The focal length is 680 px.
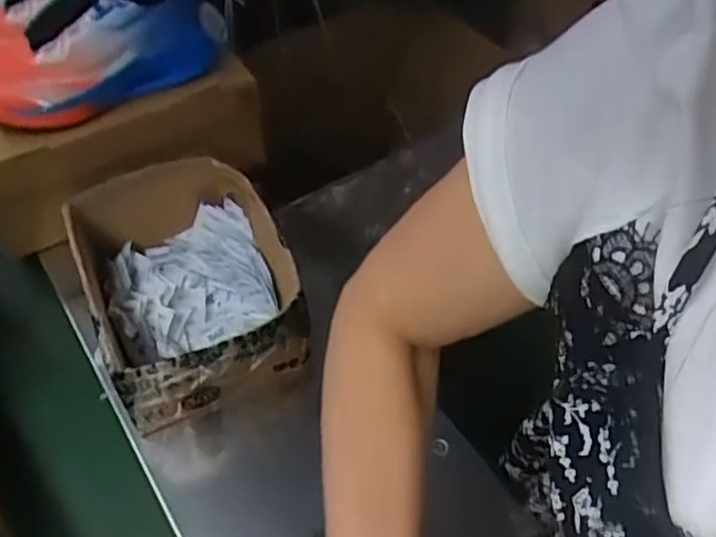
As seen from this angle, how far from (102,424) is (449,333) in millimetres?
385

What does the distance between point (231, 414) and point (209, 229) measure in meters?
0.190

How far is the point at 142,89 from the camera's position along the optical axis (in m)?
0.625

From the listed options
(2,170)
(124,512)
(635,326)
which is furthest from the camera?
(2,170)

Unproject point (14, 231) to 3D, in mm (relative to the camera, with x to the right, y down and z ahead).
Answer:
(-340, -36, 675)

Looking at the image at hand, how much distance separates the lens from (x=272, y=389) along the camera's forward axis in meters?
0.615

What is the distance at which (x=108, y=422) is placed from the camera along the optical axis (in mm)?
601

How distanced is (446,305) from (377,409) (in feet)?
0.248

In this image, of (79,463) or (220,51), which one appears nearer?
(79,463)

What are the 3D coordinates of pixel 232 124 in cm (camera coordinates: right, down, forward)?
(-14.2, -16.3, 76.9)

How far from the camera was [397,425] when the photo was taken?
0.371m

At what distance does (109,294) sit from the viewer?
612 mm

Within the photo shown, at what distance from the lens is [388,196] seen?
1.000 metres

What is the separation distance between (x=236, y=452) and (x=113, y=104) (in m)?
0.342

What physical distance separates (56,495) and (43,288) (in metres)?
0.230

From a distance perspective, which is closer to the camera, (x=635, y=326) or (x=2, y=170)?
(x=635, y=326)

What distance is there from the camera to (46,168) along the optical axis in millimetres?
645

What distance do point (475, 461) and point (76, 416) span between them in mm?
351

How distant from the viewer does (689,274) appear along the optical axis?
196 mm

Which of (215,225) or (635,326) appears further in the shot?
(215,225)

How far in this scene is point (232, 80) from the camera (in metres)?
0.689

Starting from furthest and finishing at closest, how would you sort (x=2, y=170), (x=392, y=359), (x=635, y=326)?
1. (x=2, y=170)
2. (x=392, y=359)
3. (x=635, y=326)

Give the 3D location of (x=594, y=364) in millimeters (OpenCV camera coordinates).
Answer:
(90, 36, 256)
